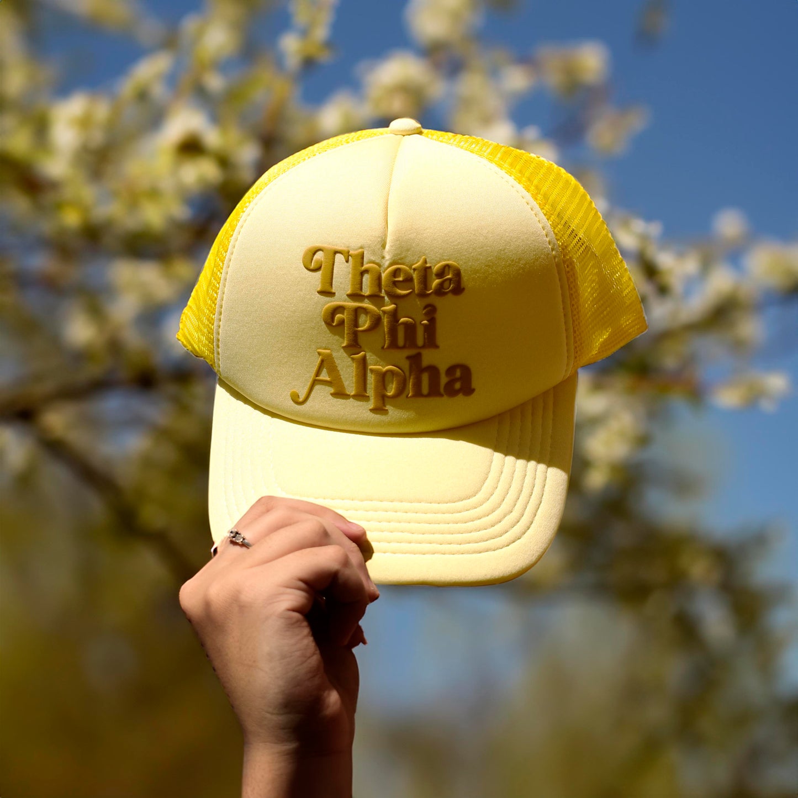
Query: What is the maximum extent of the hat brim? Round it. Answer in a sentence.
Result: I'd guess 7 inches.
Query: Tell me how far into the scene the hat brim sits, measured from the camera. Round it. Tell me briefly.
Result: 23 inches, roughly.
